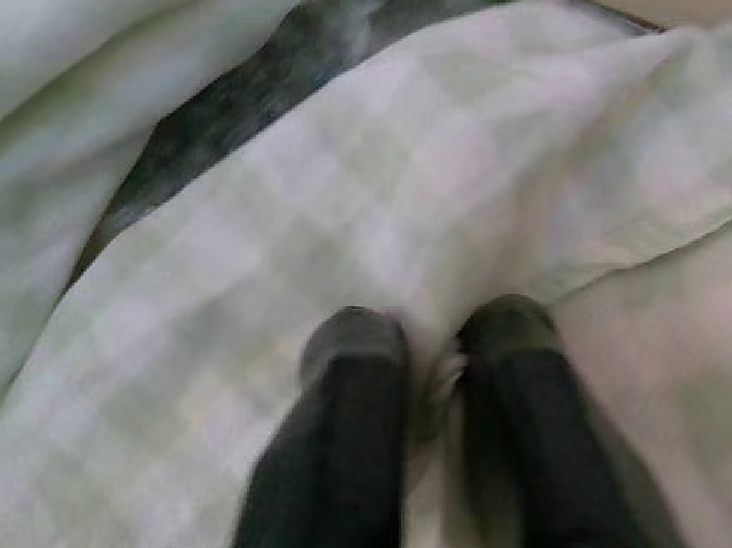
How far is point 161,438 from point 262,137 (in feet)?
0.189

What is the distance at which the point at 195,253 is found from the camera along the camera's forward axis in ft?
0.365

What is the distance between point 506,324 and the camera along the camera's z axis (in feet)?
0.283

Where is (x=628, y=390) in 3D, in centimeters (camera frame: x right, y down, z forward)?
(4.0, 1.8, 9.1)

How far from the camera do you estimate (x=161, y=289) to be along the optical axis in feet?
0.366

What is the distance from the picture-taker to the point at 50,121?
113 mm

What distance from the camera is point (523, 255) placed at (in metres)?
0.094

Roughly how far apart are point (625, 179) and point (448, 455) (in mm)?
51

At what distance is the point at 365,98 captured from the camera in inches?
4.09

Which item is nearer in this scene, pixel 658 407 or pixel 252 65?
pixel 658 407

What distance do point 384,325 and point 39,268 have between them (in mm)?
74

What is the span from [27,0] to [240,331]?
0.064 metres

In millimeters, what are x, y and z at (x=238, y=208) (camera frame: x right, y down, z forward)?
(-23, -12, 110)

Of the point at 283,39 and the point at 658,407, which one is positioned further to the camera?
the point at 283,39

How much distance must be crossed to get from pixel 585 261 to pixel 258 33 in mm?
74

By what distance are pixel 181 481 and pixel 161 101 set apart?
0.070 m

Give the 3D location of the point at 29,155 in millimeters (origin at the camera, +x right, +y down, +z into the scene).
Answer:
(-61, -21, 113)

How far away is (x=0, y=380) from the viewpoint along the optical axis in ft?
0.407

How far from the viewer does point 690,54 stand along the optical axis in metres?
0.096

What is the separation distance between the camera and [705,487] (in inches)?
3.32

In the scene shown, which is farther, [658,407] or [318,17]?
[318,17]
